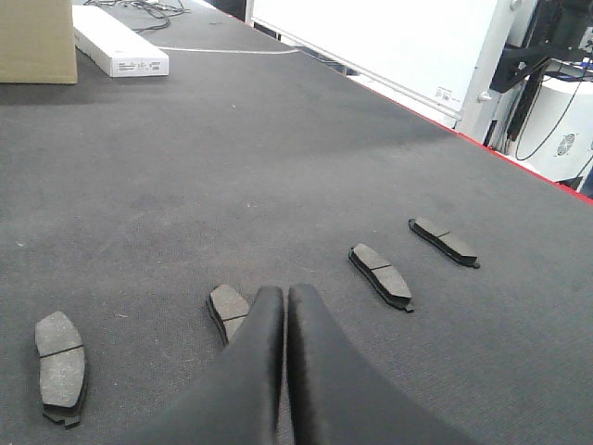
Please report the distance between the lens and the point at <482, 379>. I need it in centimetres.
43.6
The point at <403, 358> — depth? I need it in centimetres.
44.3
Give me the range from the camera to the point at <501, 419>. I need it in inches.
15.8
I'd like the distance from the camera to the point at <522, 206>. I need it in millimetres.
773
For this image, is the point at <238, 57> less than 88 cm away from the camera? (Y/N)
N
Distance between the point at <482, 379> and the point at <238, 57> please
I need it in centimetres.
114.9
